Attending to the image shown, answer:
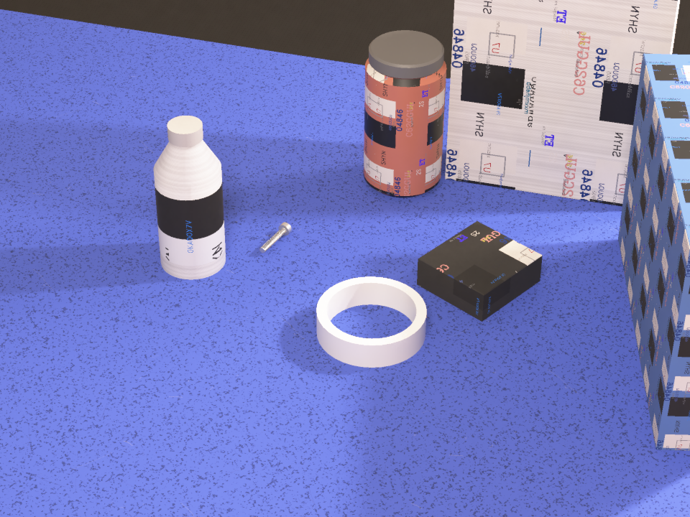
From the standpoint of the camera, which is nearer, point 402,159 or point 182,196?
point 182,196

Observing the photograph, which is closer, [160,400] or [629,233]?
[160,400]

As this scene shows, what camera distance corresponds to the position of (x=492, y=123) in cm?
149.1

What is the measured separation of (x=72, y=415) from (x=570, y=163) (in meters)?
0.531

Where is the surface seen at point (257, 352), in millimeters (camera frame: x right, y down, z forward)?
(-73, 79, 1332)

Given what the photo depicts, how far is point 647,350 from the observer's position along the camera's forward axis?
1.290m

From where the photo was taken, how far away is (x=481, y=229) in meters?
1.424

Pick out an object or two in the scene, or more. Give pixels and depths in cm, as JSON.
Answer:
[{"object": "bolt", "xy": [277, 236], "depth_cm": 145.1}, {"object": "bottle", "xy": [189, 203], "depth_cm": 136.2}]

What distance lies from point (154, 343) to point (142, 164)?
27.7 cm

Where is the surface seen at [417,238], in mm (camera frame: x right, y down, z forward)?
(67, -19, 1464)

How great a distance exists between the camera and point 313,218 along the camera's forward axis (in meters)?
1.488

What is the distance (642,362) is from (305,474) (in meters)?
0.304

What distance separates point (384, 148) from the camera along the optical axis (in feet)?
4.865

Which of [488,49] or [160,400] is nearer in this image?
[160,400]

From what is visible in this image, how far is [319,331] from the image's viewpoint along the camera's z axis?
133.3cm

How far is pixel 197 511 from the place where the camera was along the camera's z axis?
1.183 metres

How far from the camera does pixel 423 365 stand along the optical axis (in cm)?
131.9

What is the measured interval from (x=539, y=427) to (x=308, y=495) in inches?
7.75
